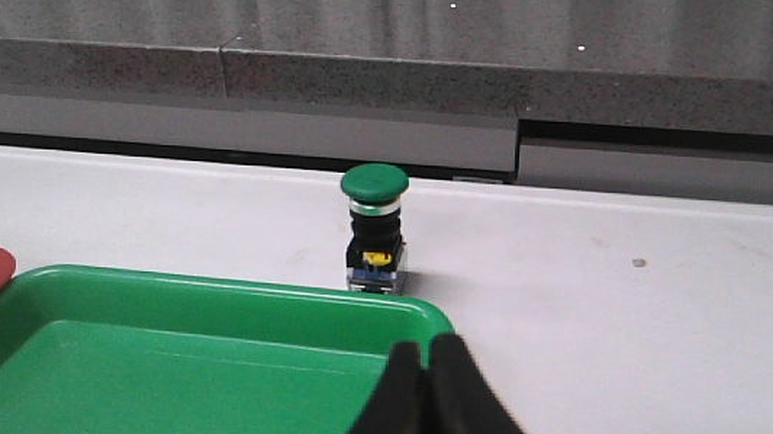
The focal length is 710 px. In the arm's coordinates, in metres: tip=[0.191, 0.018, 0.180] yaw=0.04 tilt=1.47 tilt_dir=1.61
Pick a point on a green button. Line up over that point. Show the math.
Green button: at (374, 185)
Where the gripper would land: below the image
Offset right in the image ≈ -0.030 m
Offset up in the image ≈ 0.262 m
Image right, in the arm's axes = (cos(yaw), sin(yaw)) = (cos(0.04), sin(0.04)) = (0.999, 0.040)
Image up, in the arm's axes = (-sin(yaw), cos(yaw)) = (-0.040, 0.999)
Move = offset right × image right + offset up × image up = -0.030 × (0.999, 0.040) + 0.262 × (-0.040, 0.999) = (-0.040, 0.261) m
Goal = tip + move = (0.191, 0.018) + (-0.040, 0.261) = (0.151, 0.279) m
Length of the move = √((-0.040)² + 0.261²) = 0.264 m
Lined up before the move (within 0.02 m)? 0.264 ≥ 0.02, so no
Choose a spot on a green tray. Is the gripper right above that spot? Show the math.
Green tray: at (150, 414)
Where the gripper would land: below the image
Offset right in the image ≈ -0.133 m
Offset up in the image ≈ 0.171 m
Image right, in the arm's axes = (cos(yaw), sin(yaw)) = (cos(0.04), sin(0.04)) = (0.999, 0.040)
Image up, in the arm's axes = (-sin(yaw), cos(yaw)) = (-0.040, 0.999)
Move = offset right × image right + offset up × image up = -0.133 × (0.999, 0.040) + 0.171 × (-0.040, 0.999) = (-0.140, 0.166) m
Goal = tip + move = (0.191, 0.018) + (-0.140, 0.166) = (0.051, 0.184) m
Length of the move = √((-0.140)² + 0.166²) = 0.217 m
Lined up (within 0.02 m)? 0.217 ≥ 0.02, so no
